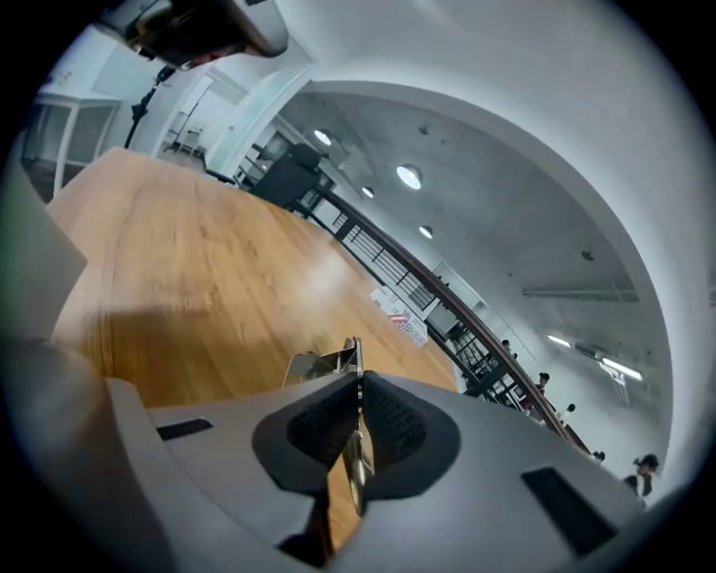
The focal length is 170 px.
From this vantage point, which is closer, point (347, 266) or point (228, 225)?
point (228, 225)

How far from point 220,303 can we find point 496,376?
129.4cm

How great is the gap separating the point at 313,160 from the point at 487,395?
2028mm

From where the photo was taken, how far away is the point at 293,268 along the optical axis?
1.283ft

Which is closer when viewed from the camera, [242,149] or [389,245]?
[389,245]

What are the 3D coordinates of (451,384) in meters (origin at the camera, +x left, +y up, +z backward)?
(-0.306, -0.324, -0.504)

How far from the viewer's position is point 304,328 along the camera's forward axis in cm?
26.6

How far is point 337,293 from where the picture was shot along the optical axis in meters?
0.46

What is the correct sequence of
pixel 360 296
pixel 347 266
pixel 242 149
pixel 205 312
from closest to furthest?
pixel 205 312 → pixel 360 296 → pixel 347 266 → pixel 242 149

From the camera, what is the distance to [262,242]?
0.37 metres

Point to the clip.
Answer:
(336, 363)

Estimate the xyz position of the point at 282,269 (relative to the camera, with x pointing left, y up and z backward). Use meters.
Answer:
(0.176, 0.047, -0.353)

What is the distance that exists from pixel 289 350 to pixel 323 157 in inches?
56.49

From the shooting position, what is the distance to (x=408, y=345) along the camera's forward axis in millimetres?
518

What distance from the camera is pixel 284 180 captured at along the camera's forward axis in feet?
3.62

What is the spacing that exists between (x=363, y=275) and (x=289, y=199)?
2.698ft

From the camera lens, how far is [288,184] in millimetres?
1090

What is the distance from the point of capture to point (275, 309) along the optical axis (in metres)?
0.25
